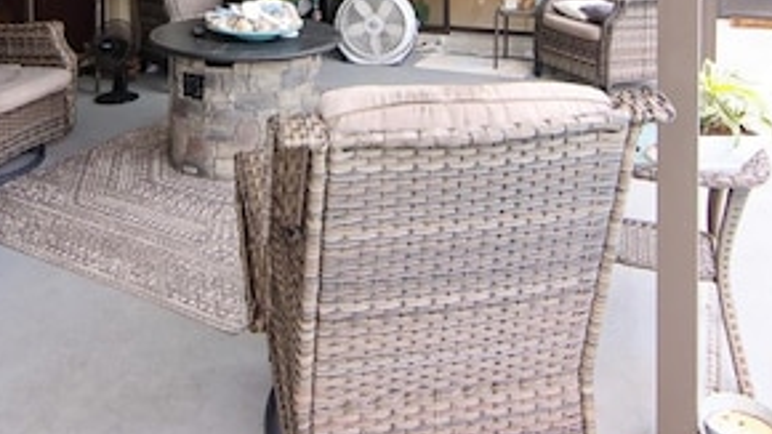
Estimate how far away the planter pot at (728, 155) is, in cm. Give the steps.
Edges: (698, 149), (766, 149)
Physical size ≈ 16.3 cm
Size in pixels = 766 - 698 = 68 px
Focal length ≈ 890 px
Distance from the camera = focal length · physical size / size in pixels = 890 · 16.3 / 68 = 213.3 cm
